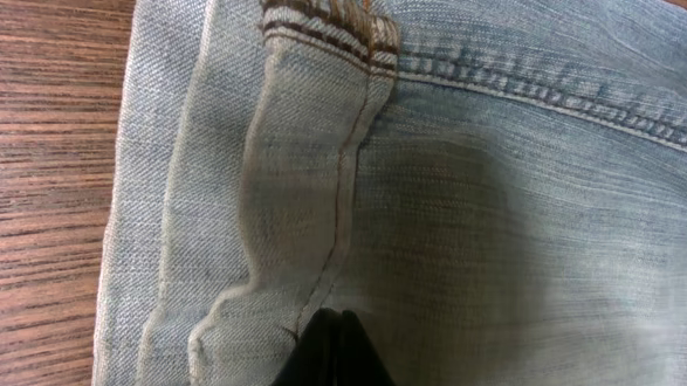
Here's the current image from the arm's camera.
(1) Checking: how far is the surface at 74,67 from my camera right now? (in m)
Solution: The distance between the lens and the surface at 74,67 is 0.074 metres.
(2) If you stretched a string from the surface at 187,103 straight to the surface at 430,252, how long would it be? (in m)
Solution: From the surface at 187,103 to the surface at 430,252 it is 0.078 metres.
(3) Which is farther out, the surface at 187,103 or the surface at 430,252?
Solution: Between the surface at 187,103 and the surface at 430,252, the more distant from the lens is the surface at 430,252.
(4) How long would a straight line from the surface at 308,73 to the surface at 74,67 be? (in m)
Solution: The real-world distance between the surface at 308,73 and the surface at 74,67 is approximately 0.048 metres.
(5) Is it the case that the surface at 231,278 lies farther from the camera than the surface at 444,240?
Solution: Nope.
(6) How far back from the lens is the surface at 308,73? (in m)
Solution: The depth of the surface at 308,73 is 0.092 metres.
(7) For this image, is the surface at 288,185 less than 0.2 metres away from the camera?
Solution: Yep.
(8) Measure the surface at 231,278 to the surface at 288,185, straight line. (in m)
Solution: The straight-line distance between the surface at 231,278 and the surface at 288,185 is 0.026 metres.
